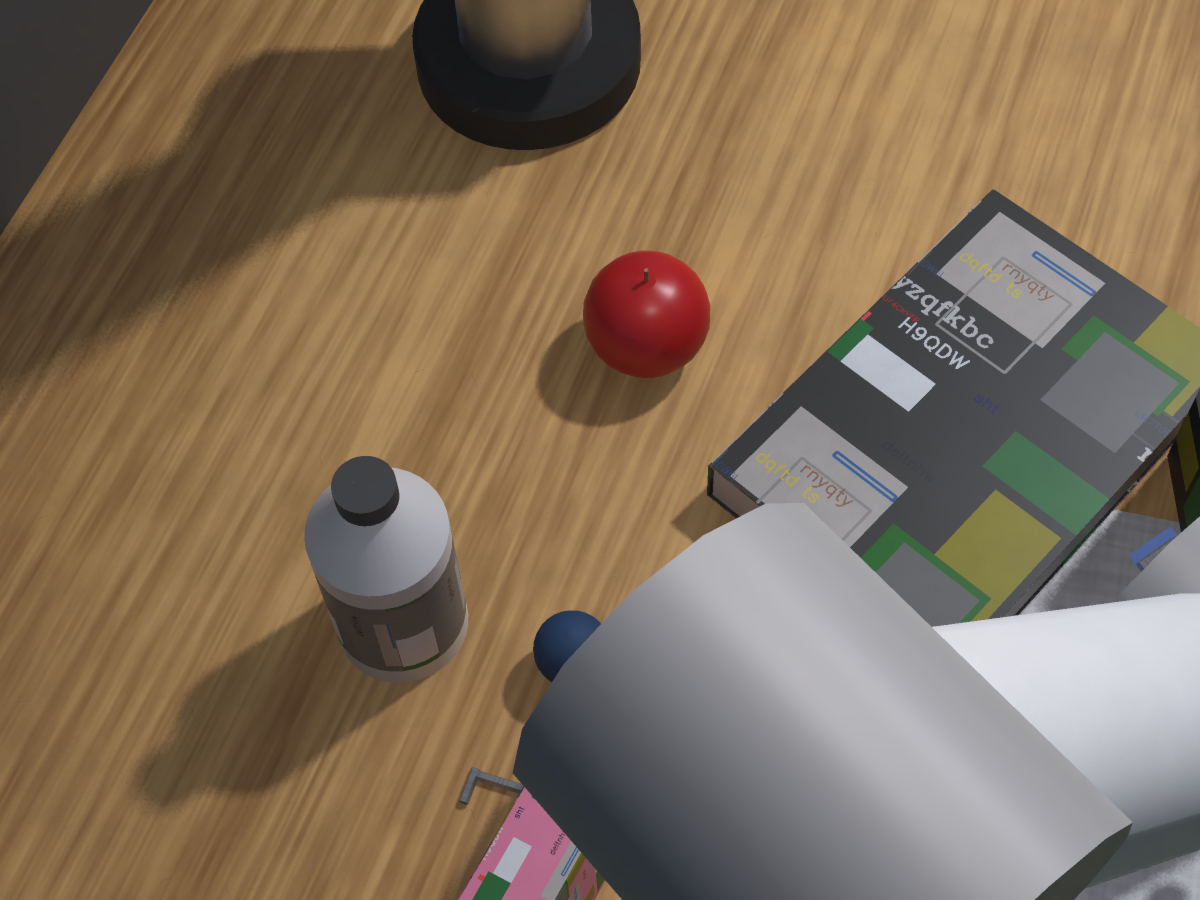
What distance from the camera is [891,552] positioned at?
3.168 ft

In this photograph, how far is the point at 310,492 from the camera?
1032 millimetres

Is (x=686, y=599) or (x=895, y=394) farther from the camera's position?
(x=895, y=394)

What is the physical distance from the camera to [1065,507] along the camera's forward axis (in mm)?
976

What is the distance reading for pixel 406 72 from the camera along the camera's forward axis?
117.7 centimetres

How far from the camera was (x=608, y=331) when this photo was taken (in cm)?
101.8

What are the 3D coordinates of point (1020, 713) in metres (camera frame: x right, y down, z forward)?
(0.104, 0.065, 0.462)

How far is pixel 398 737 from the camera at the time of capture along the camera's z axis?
0.960 metres

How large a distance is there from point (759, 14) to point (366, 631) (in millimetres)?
505

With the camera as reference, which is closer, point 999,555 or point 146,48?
point 999,555

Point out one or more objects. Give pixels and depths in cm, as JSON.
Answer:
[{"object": "book", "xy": [976, 417], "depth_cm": 100.3}]

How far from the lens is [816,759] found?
1.405ft

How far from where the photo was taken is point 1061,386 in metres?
1.012

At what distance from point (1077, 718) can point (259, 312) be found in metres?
0.694

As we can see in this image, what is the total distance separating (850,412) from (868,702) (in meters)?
0.582

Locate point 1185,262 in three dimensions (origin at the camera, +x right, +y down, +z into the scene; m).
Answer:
(0.341, -0.109, 1.091)

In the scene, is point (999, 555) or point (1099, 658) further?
point (999, 555)

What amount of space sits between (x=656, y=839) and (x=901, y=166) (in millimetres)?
756
